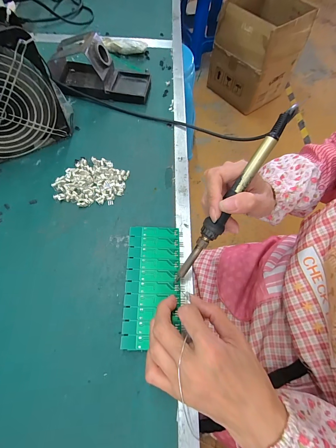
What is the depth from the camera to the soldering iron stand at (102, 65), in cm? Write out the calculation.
Edges: (56, 48), (150, 89)
Real span parallel to the image plane: about 17.6 cm
Apparent span = sqrt((150 - 56)^2 + (89 - 48)^2) = 103 px
Focal length: about 230 px
Distance = focal length * real span / apparent span = 230 * 17.6 / 103 = 39.3 cm
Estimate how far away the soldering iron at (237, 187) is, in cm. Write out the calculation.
Edges: (298, 108), (176, 278)
Real span parallel to the image plane: about 21.5 cm
Apparent span = sqrt((298 - 176)^2 + (278 - 108)^2) = 209 px
Distance = focal length * real span / apparent span = 230 * 21.5 / 209 = 23.7 cm
